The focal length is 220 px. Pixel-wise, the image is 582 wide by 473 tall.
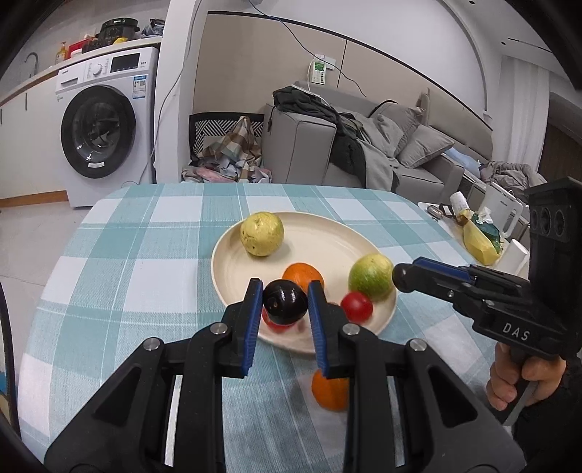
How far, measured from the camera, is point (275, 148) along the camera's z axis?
44.87 inches

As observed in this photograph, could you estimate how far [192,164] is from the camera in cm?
134.3

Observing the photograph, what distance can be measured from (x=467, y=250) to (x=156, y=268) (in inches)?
31.06

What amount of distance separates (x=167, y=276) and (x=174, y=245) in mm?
52

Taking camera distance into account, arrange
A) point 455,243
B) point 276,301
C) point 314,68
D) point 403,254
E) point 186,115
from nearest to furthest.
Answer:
point 276,301, point 403,254, point 455,243, point 186,115, point 314,68

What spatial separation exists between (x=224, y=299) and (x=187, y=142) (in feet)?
4.43

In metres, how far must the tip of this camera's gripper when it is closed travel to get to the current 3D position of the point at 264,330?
0.07

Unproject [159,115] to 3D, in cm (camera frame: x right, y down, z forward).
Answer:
(-57.4, -51.7, 81.3)

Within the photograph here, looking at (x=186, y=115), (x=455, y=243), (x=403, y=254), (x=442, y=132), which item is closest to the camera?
(x=403, y=254)

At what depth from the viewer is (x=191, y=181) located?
1132mm

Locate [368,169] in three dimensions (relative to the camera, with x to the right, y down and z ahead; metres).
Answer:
(0.400, -0.279, 0.982)

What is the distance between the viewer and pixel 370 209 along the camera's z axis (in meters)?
0.43

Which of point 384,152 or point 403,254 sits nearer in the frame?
point 403,254

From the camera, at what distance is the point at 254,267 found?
244 mm

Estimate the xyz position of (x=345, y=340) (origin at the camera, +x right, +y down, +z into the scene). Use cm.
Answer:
(2.3, 4.1, 7.2)

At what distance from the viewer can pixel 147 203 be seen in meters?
0.31

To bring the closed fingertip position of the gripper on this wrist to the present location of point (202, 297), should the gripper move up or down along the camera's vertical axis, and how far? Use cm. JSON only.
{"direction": "down", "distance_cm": 3.3}

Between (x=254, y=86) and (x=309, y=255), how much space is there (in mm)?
1414

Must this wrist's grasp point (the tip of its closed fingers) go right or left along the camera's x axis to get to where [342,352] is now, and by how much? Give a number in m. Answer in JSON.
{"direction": "right", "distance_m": 0.021}

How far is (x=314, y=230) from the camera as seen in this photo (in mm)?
306

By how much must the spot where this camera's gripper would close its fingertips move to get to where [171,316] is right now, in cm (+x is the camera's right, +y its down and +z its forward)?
(-10.4, 4.6, 4.5)

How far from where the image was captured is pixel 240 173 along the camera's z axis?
1.30 m

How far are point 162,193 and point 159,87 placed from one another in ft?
2.50

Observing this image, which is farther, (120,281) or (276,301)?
(120,281)

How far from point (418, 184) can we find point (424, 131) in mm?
444

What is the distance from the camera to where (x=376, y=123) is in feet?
3.96

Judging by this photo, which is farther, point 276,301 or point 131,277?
point 131,277
